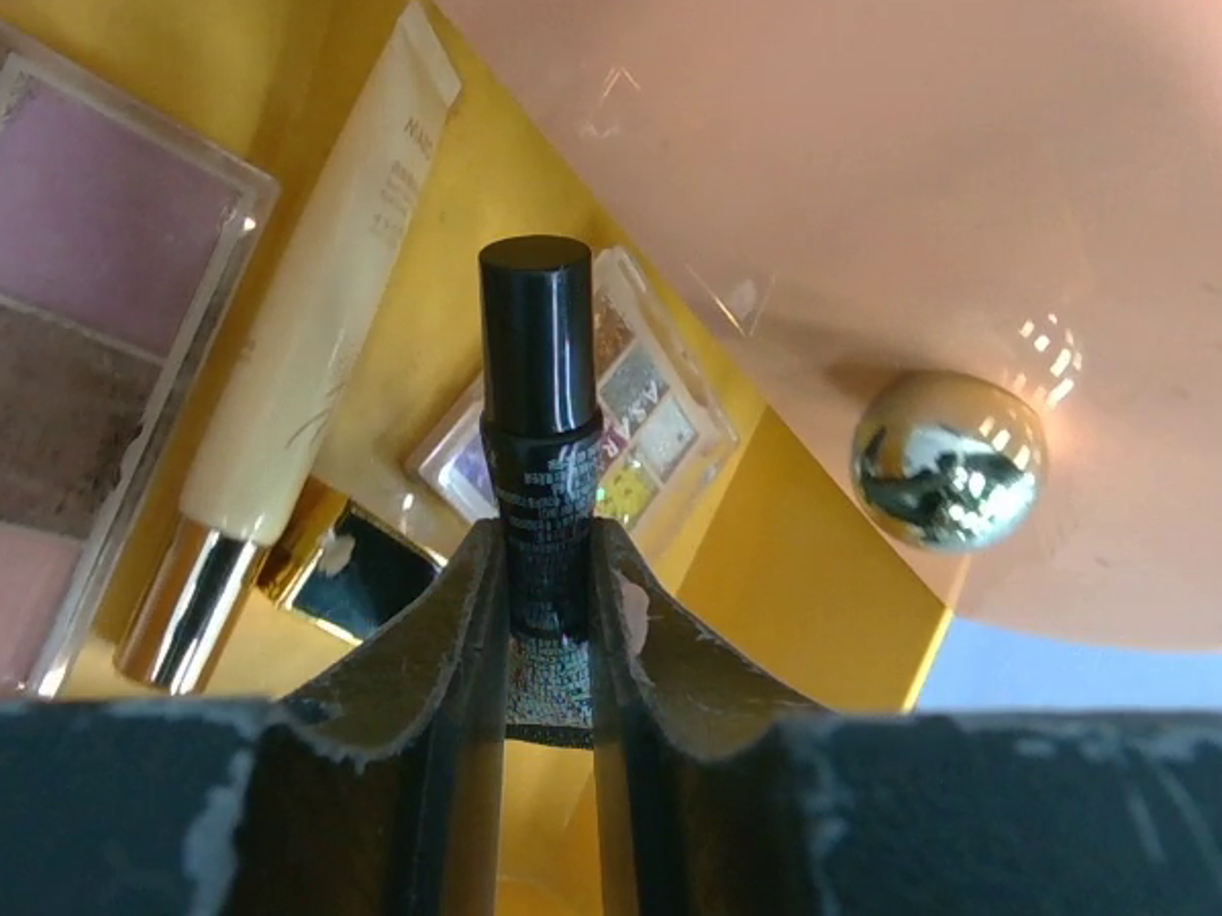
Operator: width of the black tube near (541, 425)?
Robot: ~0.016m
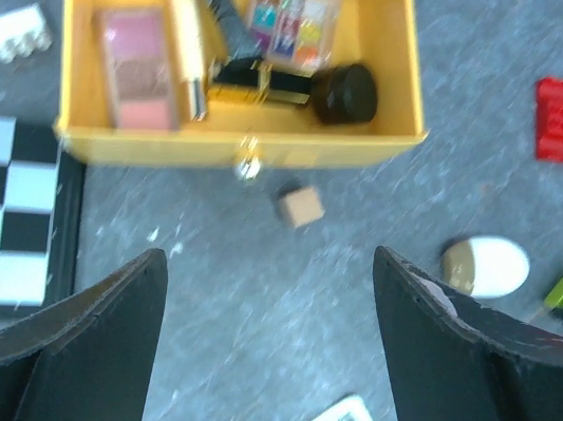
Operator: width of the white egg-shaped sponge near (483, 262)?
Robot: ~0.062m
